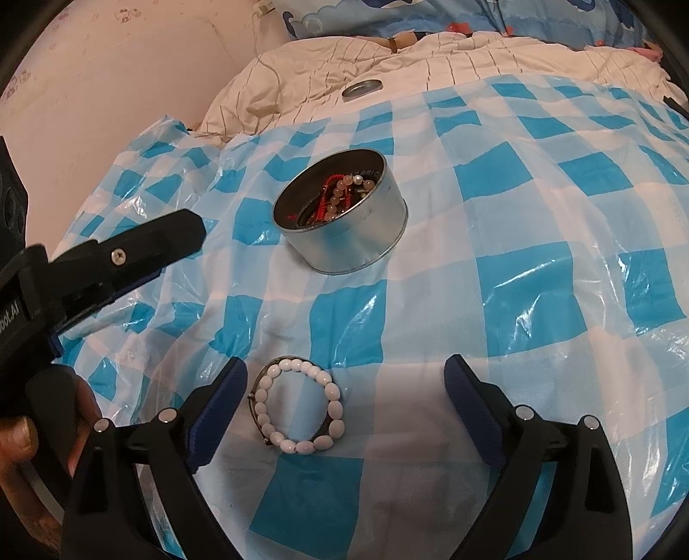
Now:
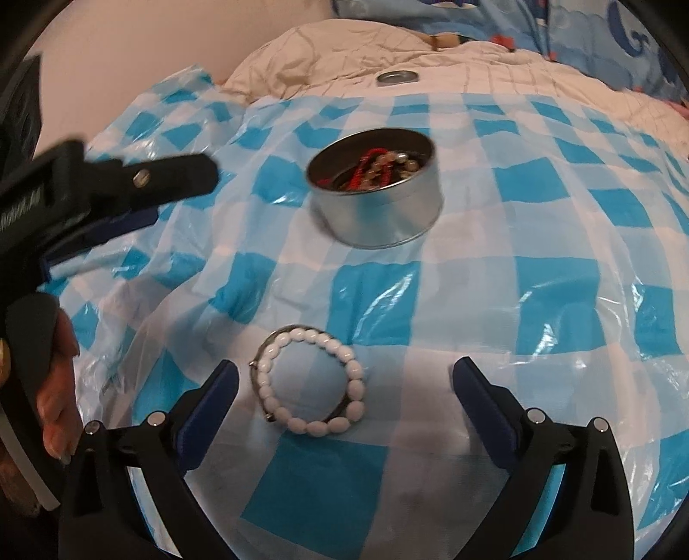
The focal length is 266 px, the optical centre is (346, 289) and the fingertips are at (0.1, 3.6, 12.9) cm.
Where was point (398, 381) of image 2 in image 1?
[371, 398]
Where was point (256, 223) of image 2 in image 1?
[240, 266]
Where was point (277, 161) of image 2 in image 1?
[251, 202]
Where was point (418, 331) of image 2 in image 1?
[389, 348]
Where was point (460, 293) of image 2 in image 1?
[423, 306]
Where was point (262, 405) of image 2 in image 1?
[260, 431]
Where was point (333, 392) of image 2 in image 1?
[316, 414]
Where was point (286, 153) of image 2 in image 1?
[259, 193]
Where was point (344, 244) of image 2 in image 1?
[321, 273]
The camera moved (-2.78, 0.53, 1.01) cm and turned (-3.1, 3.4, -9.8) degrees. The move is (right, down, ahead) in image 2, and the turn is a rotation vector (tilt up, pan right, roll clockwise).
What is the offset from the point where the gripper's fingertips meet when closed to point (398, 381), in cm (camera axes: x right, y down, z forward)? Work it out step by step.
In image 1: (371, 398)
Lens distortion: small
Corrected for the turn = (371, 398) rotated by (3.1, -3.4, 9.8) degrees = (338, 383)
Parallax in x = 338 - 398 = -60 px
Pixels from centre = 338 - 346 = -8 px
Depth = (focal length * move right - pixels from centre * move ahead) / parallax = (266 * (-2.78) - (-8) * 1.01) / (-60) = (-739.48 - (-8.08)) / (-60) = -731.4 / (-60) = 12.2 cm
Right of the camera: about 2.6 cm
Down from the camera: about 4.5 cm
Offset = (right, down, depth) - fingertips = (2.6, 4.5, 12.2) - (0.1, 3.6, 12.9) = (2.5, 0.9, -0.7) cm
Between the fingers? maybe
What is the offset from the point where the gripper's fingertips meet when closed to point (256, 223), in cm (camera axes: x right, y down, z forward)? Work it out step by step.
In image 1: (240, 266)
Lens distortion: small
Corrected for the turn = (240, 266) rotated by (3.1, -3.4, 9.8) degrees = (227, 231)
Parallax in x = 227 - 256 = -29 px
Pixels from centre = 227 - 346 = -119 px
Depth = (focal length * move right - pixels from centre * move ahead) / parallax = (266 * (-2.78) - (-119) * 1.01) / (-29) = (-739.48 - (-120.19)) / (-29) = -619.29 / (-29) = 21.4 cm
Right of the camera: about -7.7 cm
Down from the camera: about -5.6 cm
Offset = (right, down, depth) - fingertips = (-7.7, -5.6, 21.4) - (0.1, 3.6, 12.9) = (-7.8, -9.2, 8.5) cm
Between the fingers? no
